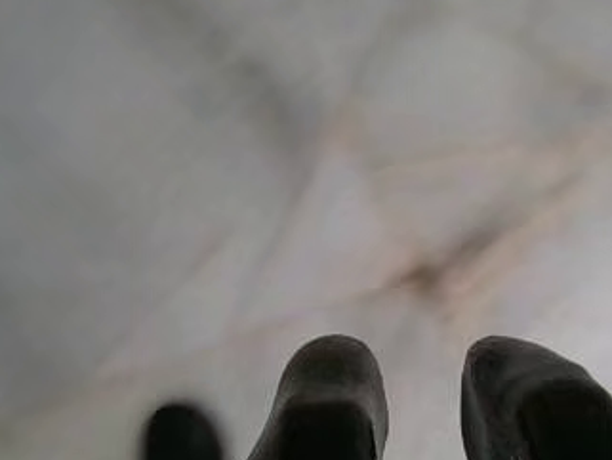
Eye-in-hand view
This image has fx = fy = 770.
Question: What's the depth to the surface at (233, 348)?
Answer: 0.651 m

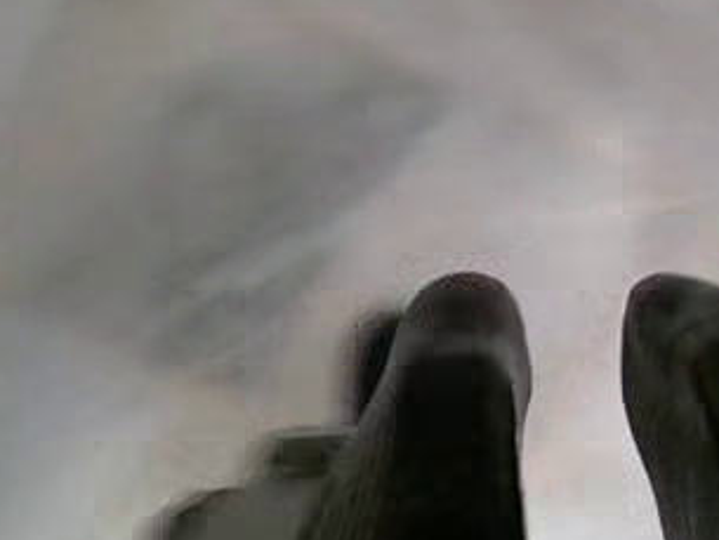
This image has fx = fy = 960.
Question: What's the depth to the surface at (288, 352)?
Answer: 0.653 m

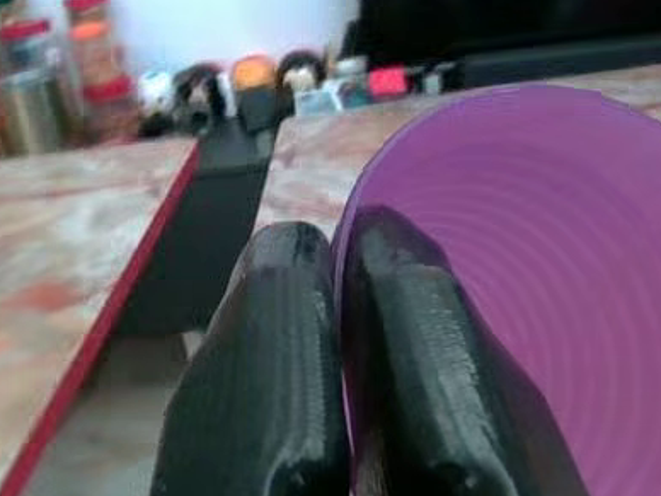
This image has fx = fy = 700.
Question: What's the depth to the surface at (539, 109)?
Answer: 0.116 m

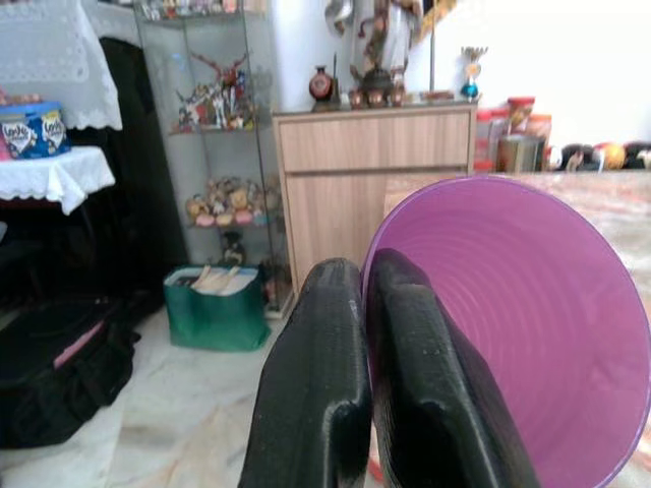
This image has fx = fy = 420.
Question: What's the depth to the surface at (606, 360)?
Answer: 0.106 m

